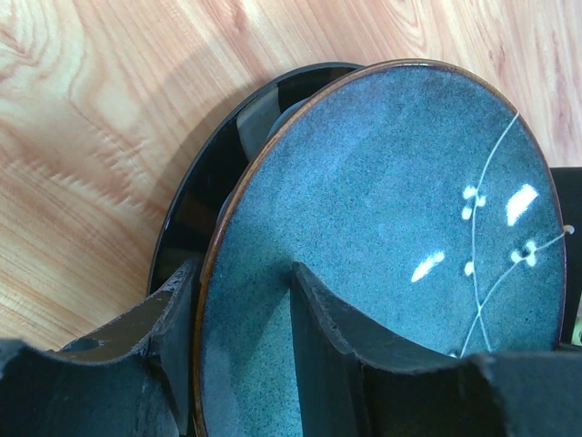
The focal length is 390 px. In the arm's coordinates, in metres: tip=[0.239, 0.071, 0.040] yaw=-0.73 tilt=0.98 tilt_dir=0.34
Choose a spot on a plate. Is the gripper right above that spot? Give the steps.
Plate: at (386, 209)
Spot straight below the gripper: (247, 268)
Gap right in the picture: about 0.060 m
Gap up in the picture: about 0.021 m
Picture right, in the arm's axes = (cos(yaw), sin(yaw)) = (cos(-0.73), sin(-0.73)) = (0.745, -0.667)
Picture up, in the arm's axes = (-sin(yaw), cos(yaw)) = (0.667, 0.745)
Move = gap right * picture right + gap up * picture up = 0.060 * (0.745, -0.667) + 0.021 * (0.667, 0.745) = (0.059, -0.024) m
Target = tip + move = (0.239, 0.071) + (0.059, -0.024) = (0.298, 0.047) m
Distance to move = sqrt(0.059^2 + (-0.024)^2) = 0.064 m
Lined up (within 0.02 m)? 0.064 >= 0.02, so no
